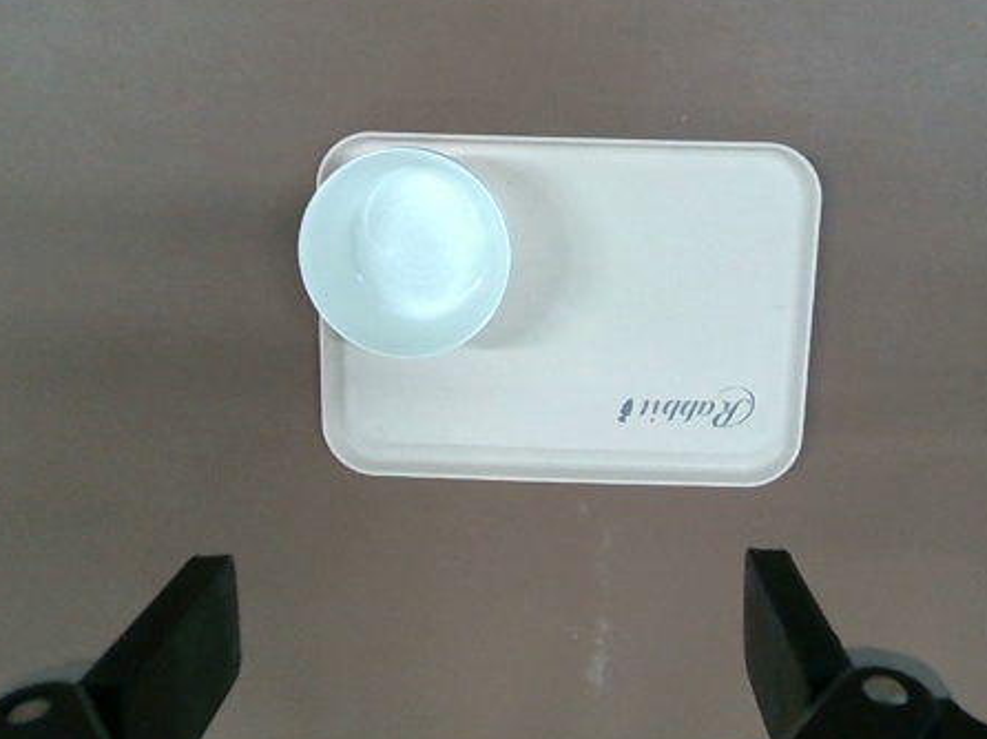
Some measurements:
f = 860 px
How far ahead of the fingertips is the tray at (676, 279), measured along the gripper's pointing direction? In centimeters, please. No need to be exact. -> 38 cm
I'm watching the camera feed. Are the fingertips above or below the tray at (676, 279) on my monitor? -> below
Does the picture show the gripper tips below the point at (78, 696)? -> no
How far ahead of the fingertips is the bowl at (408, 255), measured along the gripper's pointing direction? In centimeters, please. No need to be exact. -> 36 cm
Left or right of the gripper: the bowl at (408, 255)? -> left
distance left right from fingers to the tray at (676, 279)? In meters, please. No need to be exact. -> right by 0.09 m
